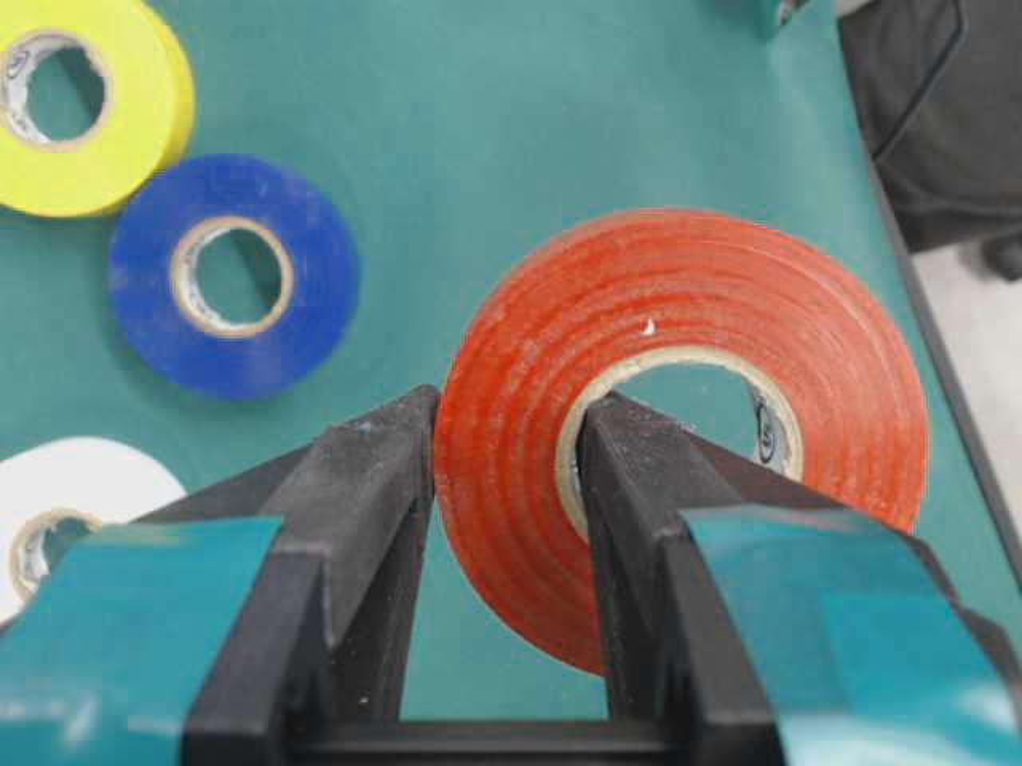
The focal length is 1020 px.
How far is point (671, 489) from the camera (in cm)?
9.9
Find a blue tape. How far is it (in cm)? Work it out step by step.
Pixel: (217, 184)
Edge pixels: (119, 225), (344, 329)
Apparent size = √((344 − 119)² + (329 − 225)²) = 248 px
Physical size ≈ 7.6 cm
Depth = focal length × physical size ÷ apparent size = 1020 × 7.6 ÷ 248 = 31.3 cm
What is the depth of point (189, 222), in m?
0.31
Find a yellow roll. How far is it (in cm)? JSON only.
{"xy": [83, 176], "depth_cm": 31.0}
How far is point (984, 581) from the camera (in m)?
0.35
